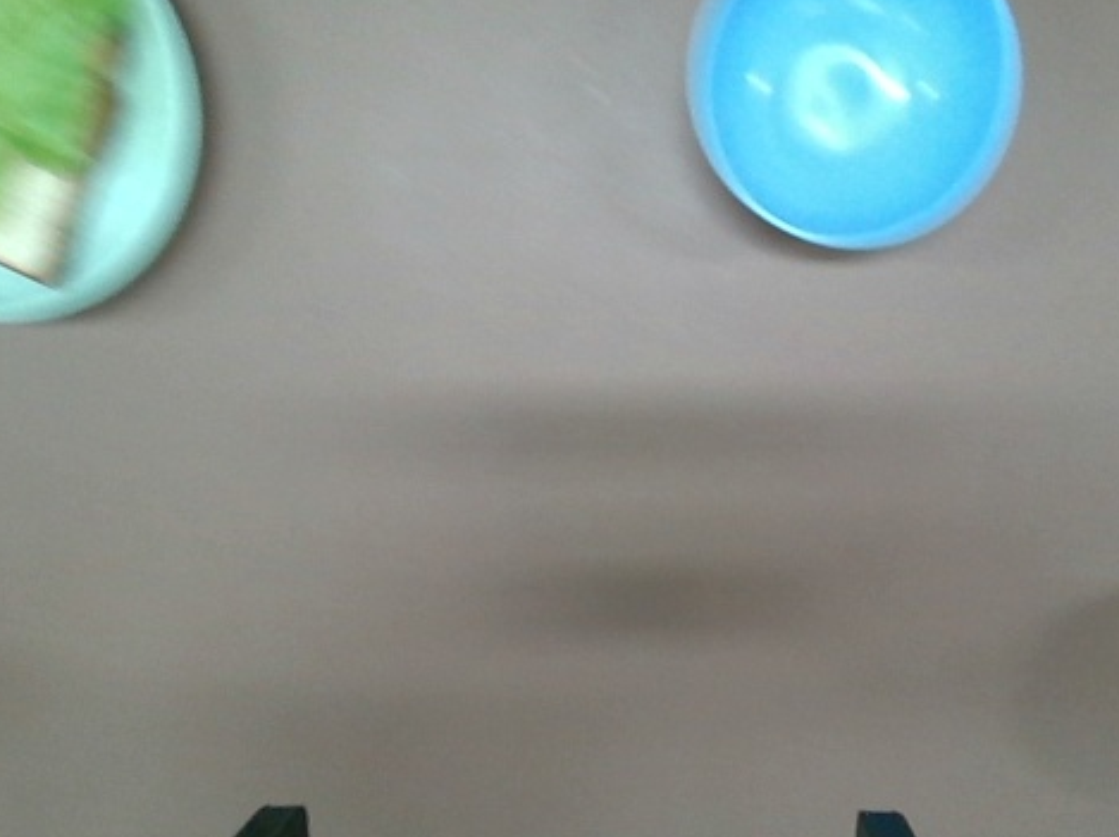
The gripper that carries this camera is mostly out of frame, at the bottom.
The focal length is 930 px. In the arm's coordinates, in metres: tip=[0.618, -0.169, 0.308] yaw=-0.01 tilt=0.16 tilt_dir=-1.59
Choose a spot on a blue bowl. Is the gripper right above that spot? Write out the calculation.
Blue bowl: at (857, 67)
Going straight down, the gripper lands at: (624, 449)
Offset right in the image: about 0.111 m
Offset up in the image: about 0.178 m
Image right, in the arm's axes = (cos(yaw), sin(yaw)) = (cos(-0.01), sin(-0.01)) = (1.000, -0.010)
Image up, in the arm's axes = (-sin(yaw), cos(yaw)) = (0.010, 1.000)
Move = offset right * image right + offset up * image up = 0.111 * (1.000, -0.010) + 0.178 * (0.010, 1.000) = (0.113, 0.177) m
Goal = tip + move = (0.618, -0.169) + (0.113, 0.177) = (0.731, 0.008) m
Distance to move = sqrt(0.113^2 + 0.177^2) = 0.210 m
Lined up (within 0.02 m)? 0.210 >= 0.02, so no
